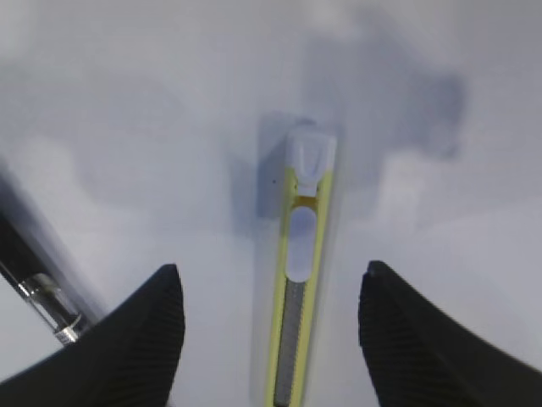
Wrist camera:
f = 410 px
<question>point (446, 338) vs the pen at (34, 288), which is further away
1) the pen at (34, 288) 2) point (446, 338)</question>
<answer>1</answer>
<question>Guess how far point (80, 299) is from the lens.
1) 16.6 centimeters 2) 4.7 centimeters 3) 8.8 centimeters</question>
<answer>1</answer>
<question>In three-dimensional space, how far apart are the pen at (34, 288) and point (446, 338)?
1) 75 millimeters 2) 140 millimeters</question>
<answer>2</answer>
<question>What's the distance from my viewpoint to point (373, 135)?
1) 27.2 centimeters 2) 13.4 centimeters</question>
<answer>2</answer>
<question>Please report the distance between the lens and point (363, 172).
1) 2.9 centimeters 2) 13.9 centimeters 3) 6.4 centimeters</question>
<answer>2</answer>
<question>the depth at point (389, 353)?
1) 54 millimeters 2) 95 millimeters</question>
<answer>2</answer>
